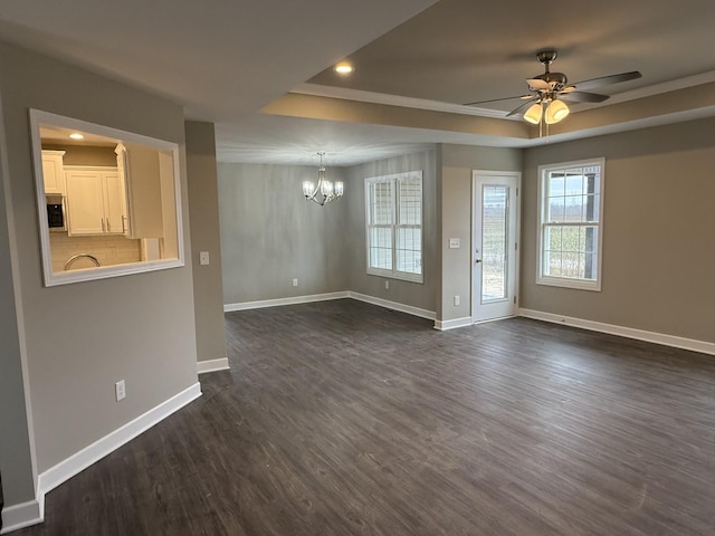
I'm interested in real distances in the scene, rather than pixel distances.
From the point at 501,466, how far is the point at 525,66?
123 inches

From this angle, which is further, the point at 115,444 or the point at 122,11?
the point at 115,444

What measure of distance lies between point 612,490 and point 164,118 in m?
3.96

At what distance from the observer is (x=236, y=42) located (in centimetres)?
239

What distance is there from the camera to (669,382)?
161 inches

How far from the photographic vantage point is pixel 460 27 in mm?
2941

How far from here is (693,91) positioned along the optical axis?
4.32 m

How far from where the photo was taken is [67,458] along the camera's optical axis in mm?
2732

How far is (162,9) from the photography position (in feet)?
6.53

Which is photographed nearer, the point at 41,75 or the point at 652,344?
the point at 41,75

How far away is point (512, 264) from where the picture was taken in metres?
6.79

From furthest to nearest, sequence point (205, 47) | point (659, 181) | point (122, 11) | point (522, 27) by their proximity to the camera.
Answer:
point (659, 181), point (522, 27), point (205, 47), point (122, 11)

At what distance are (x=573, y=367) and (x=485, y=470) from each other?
2.26 m

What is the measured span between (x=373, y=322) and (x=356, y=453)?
12.5 ft

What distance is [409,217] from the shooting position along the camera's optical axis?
7207 millimetres

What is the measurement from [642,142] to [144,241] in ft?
18.8

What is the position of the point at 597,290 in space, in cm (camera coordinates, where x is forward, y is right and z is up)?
(587, 313, -30)

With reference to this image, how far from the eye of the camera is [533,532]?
2180 mm

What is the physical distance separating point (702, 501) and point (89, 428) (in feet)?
11.8

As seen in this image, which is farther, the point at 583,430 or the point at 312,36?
the point at 583,430

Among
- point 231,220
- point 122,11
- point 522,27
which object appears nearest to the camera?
point 122,11

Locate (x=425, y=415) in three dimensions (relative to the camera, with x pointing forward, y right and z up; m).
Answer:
(3.51, 0.53, -1.16)

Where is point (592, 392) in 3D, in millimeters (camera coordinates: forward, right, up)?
(3869, 2027, -1074)
